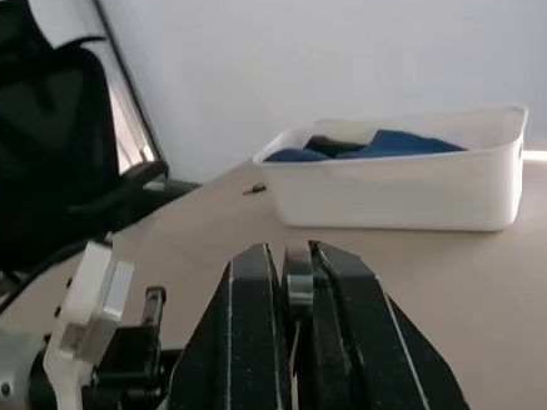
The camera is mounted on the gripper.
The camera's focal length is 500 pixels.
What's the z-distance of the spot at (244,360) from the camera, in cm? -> 6.1 centimeters
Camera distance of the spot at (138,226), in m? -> 0.731 meters
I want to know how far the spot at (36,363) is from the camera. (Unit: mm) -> 260 millimeters
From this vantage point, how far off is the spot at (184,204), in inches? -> 30.0 inches
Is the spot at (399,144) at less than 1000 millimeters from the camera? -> yep
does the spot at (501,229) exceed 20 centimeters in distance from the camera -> yep
